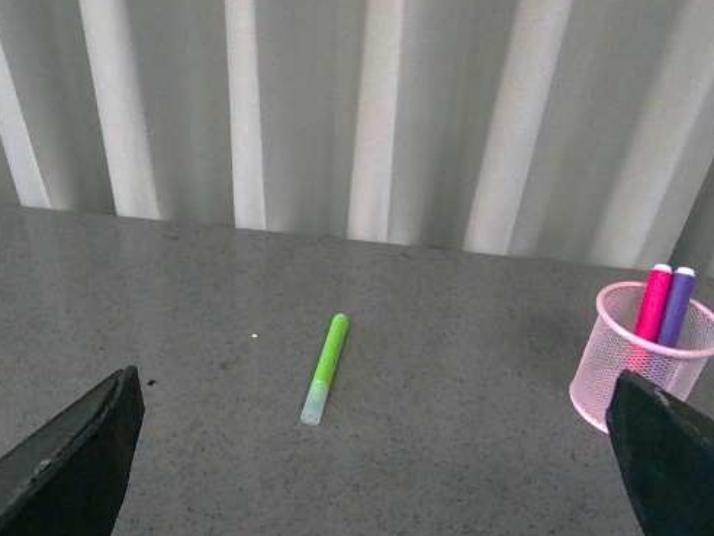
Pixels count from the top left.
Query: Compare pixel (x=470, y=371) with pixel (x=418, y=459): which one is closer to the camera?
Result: pixel (x=418, y=459)
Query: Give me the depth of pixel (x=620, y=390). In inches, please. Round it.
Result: 4 in
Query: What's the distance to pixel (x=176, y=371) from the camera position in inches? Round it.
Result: 19 in
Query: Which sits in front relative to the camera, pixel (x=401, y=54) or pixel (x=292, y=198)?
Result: pixel (x=401, y=54)
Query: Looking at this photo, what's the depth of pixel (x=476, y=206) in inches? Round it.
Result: 28 in
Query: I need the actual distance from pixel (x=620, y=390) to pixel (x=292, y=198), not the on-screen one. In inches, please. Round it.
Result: 25 in
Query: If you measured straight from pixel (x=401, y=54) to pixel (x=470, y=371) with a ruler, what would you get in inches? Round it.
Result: 12 in
